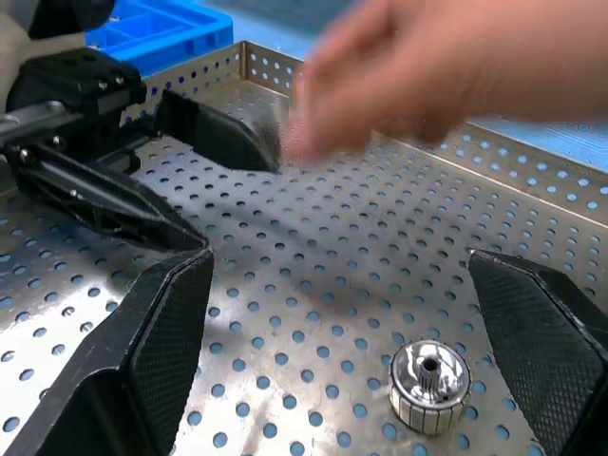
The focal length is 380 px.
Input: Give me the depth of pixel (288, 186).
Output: It's roughly 0.282 metres from the lens.
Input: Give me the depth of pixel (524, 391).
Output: It's roughly 0.076 metres from the lens.
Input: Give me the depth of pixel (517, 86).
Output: It's roughly 0.102 metres from the lens.
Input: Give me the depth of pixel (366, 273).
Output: It's roughly 0.230 metres from the lens.
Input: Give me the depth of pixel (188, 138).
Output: It's roughly 0.201 metres from the lens.
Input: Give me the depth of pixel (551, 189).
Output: It's roughly 0.286 metres from the lens.
